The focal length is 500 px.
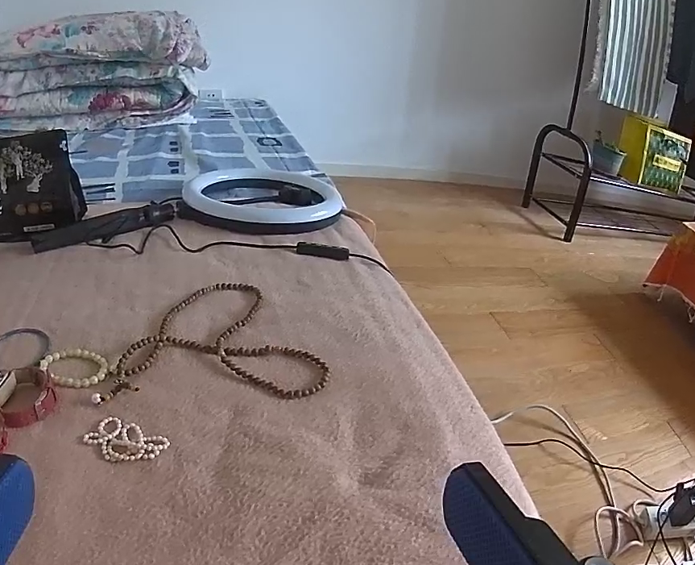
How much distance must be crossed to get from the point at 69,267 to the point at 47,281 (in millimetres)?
37

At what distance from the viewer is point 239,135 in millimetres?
1216

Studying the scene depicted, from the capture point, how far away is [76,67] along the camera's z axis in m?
1.06

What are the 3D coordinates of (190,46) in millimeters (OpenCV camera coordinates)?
(-375, -619, 1136)

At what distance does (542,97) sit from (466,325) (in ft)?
4.60

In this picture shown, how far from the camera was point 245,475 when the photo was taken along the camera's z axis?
33.3 cm

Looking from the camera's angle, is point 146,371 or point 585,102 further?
point 585,102

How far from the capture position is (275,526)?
29.9cm

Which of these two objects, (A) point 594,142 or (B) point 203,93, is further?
(A) point 594,142

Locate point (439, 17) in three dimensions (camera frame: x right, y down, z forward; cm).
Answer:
(40.9, -102.9, 173.8)

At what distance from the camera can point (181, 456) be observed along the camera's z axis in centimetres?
33.7

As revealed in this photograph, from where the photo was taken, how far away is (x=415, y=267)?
1379mm

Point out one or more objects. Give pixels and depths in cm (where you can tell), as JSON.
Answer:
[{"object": "dark bangle", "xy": [18, 347]}, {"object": "long brown bead necklace", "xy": [222, 348]}, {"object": "red-strap watch", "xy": [26, 396], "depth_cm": 34.9}, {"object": "white bead strand", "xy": [124, 442]}, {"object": "cream bead bracelet", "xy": [76, 367]}]

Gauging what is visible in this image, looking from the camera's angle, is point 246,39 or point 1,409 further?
point 246,39

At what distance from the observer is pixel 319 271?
60.8cm

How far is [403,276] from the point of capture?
4.336 ft

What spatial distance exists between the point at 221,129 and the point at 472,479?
50.67 inches

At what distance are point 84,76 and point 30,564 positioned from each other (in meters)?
1.22
